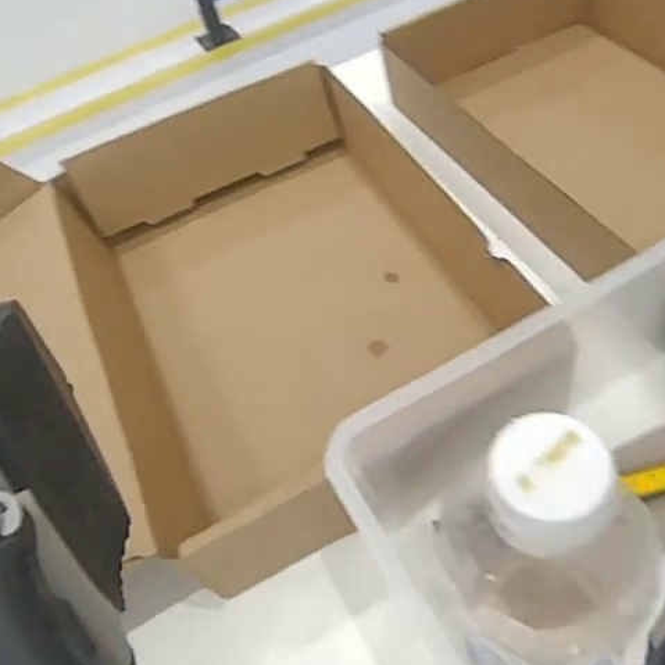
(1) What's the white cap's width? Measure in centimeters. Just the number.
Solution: 3.0
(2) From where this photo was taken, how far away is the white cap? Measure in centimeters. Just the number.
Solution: 15.7
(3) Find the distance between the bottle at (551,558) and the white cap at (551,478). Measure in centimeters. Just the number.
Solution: 2.3
